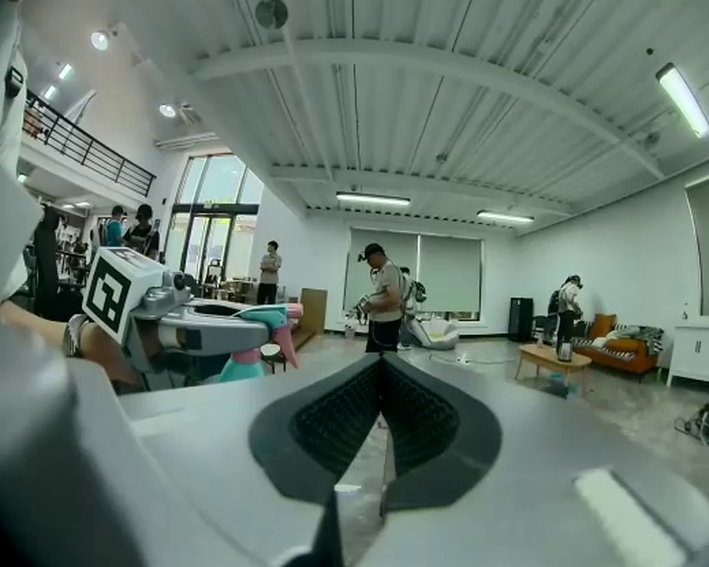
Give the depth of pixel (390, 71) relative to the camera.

~114 centimeters

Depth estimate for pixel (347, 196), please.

~306 centimeters

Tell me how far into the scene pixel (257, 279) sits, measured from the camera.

~487 centimeters

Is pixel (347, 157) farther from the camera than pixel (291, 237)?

No

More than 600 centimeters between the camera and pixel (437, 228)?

No

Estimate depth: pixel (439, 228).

~465 centimeters

